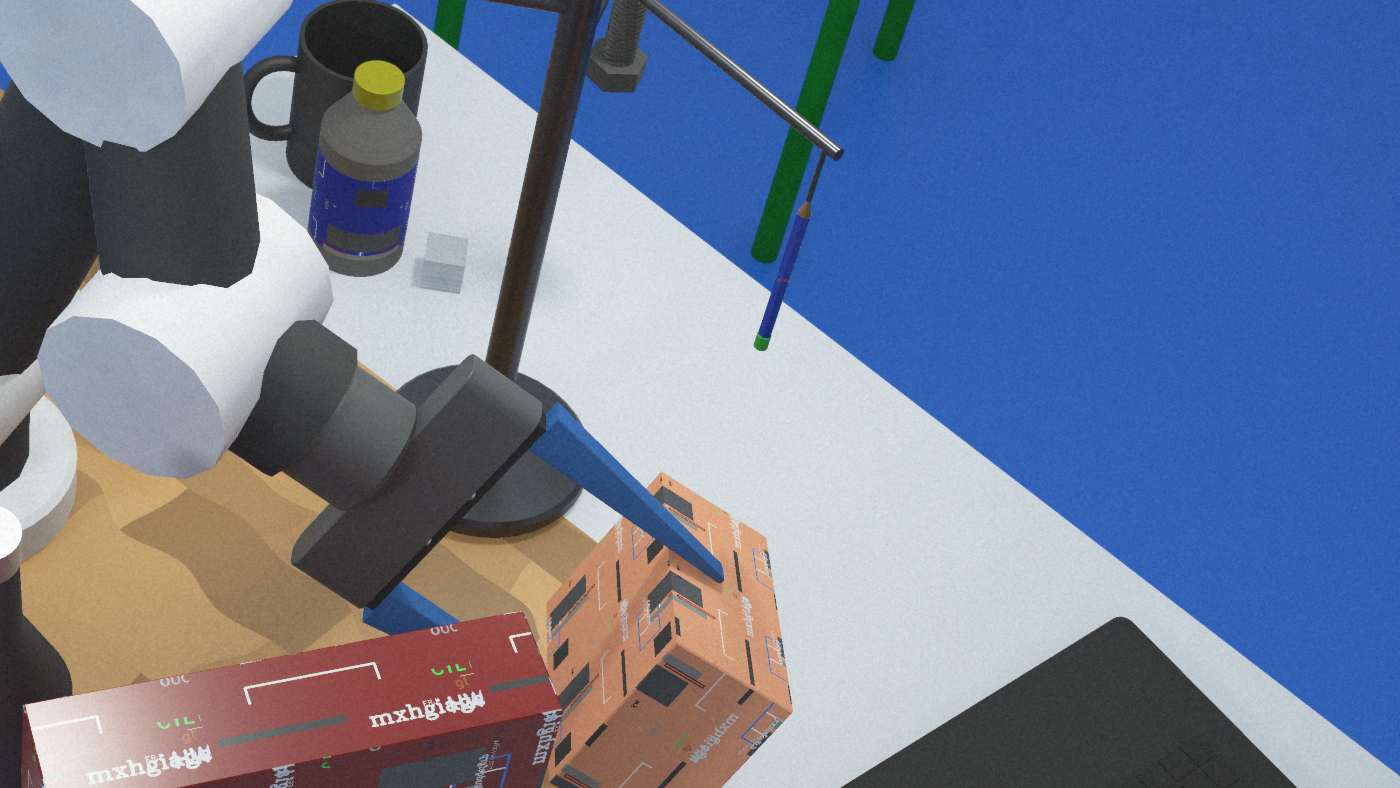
Between the cube seen at <444, 263> and the pencil seen at <783, 277>, how far is it?
Approx. 0.41 m
Between the bottle seen at <365, 174> and the box seen at <666, 655>, how far is it?
Approx. 0.47 m
Between the point at <344, 483> and the point at <337, 69>, how far is it?
Approx. 0.54 m
Between the point at <75, 171> and the point at <1372, 398>, how far is it?
Approx. 1.79 m
Between the point at <291, 166> and the point at <429, 578>, how far is it?
Approx. 0.34 m
hey which is further back, the bottle seen at <365, 174> or the pencil seen at <783, 277>
The bottle
